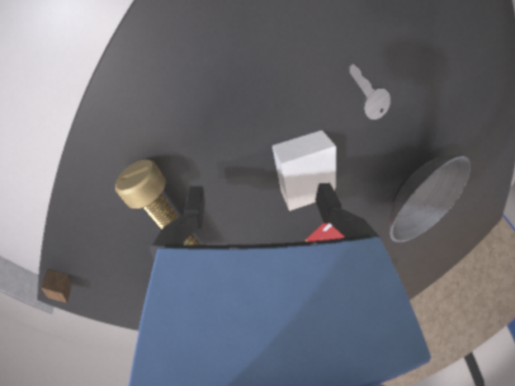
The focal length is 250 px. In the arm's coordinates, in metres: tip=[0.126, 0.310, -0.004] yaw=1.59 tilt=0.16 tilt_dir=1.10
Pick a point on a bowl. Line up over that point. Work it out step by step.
Bowl: pixel (429, 196)
Going straight down, the gripper lands at: (252, 165)
Offset right in the image ≈ 0.229 m
Offset up in the image ≈ -0.074 m
Image right, in the arm's axes = (cos(yaw), sin(yaw)) = (cos(1.59), sin(1.59)) = (-0.019, 1.000)
Image up, in the arm's axes = (-sin(yaw), cos(yaw)) = (-1.000, -0.019)
Move = offset right · image right + offset up · image up = 0.229 · (-0.019, 1.000) + (-0.074) · (-1.000, -0.019) = (0.070, 0.230) m
Goal = tip + move = (0.126, 0.310) + (0.070, 0.230) = (0.196, 0.540) m
Length of the move = √(0.070² + 0.230²) = 0.240 m
Lined up to begin with (within 0.02 m)? 0.240 ≥ 0.02, so no
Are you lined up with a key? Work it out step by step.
Key: pixel (373, 97)
Going straight down, the gripper lands at: (252, 165)
Offset right in the image ≈ 0.086 m
Offset up in the image ≈ 0.050 m
Image right, in the arm's axes = (cos(yaw), sin(yaw)) = (cos(1.59), sin(1.59)) = (-0.019, 1.000)
Image up, in the arm's axes = (-sin(yaw), cos(yaw)) = (-1.000, -0.019)
Move = offset right · image right + offset up · image up = 0.086 · (-0.019, 1.000) + 0.050 · (-1.000, -0.019) = (-0.052, 0.085) m
Goal = tip + move = (0.126, 0.310) + (-0.052, 0.085) = (0.074, 0.395) m
Length of the move = √((-0.052)² + 0.085²) = 0.100 m
Lined up (within 0.02 m)? 0.100 ≥ 0.02, so no
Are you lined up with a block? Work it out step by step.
Block: pixel (305, 166)
Going straight down, the gripper lands at: (252, 165)
Offset right in the image ≈ 0.030 m
Offset up in the image ≈ 0.010 m
Image right, in the arm's axes = (cos(yaw), sin(yaw)) = (cos(1.59), sin(1.59)) = (-0.019, 1.000)
Image up, in the arm's axes = (-sin(yaw), cos(yaw)) = (-1.000, -0.019)
Move = offset right · image right + offset up · image up = 0.030 · (-0.019, 1.000) + 0.010 · (-1.000, -0.019) = (-0.011, 0.030) m
Goal = tip + move = (0.126, 0.310) + (-0.011, 0.030) = (0.115, 0.340) m
Length of the move = √((-0.011)² + 0.030²) = 0.032 m
Lined up (within 0.02 m)? 0.032 ≥ 0.02, so no
